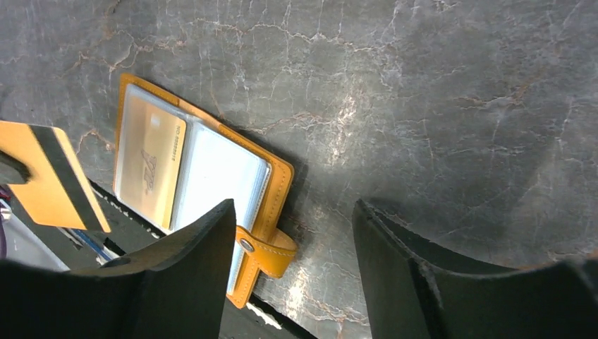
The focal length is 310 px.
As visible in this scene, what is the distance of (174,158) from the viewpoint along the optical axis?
8.01 inches

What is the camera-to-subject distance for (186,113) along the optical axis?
0.648 ft

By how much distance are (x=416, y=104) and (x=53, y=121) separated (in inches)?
13.76

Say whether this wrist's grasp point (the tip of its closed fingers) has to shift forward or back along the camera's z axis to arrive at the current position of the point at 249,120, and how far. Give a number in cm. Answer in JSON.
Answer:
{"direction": "forward", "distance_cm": 3.0}

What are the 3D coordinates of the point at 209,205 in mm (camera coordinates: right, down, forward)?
(-56, 22, 194)

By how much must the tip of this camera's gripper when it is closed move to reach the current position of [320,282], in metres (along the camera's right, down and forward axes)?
(0.015, 0.047, 0.023)

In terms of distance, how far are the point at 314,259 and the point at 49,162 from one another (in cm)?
16.1

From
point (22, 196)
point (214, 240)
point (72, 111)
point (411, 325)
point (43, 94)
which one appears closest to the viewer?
point (411, 325)

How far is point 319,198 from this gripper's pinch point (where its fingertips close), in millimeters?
20

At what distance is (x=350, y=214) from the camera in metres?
0.16

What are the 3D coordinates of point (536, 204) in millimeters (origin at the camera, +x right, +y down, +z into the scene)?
(92, 13, 116)

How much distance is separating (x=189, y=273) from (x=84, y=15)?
10.67 inches

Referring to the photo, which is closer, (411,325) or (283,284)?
(411,325)

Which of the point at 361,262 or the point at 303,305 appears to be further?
the point at 303,305

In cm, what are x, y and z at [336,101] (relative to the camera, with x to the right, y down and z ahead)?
(1.9, -3.4, 15.1)

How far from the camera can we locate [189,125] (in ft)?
0.64

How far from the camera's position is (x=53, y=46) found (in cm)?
28.5

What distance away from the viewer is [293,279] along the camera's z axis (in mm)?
182

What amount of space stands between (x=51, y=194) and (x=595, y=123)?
0.27 metres

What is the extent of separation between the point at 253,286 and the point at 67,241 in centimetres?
26.3

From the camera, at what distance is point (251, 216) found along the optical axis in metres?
0.17

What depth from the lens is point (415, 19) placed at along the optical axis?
0.13m

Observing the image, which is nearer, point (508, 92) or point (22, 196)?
point (508, 92)

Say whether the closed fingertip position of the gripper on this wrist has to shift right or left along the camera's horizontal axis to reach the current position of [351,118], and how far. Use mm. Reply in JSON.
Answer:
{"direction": "right", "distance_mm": 28}

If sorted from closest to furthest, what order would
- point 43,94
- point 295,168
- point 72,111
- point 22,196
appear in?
point 295,168, point 22,196, point 72,111, point 43,94

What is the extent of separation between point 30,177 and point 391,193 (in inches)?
8.19

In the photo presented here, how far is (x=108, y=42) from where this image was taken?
0.784ft
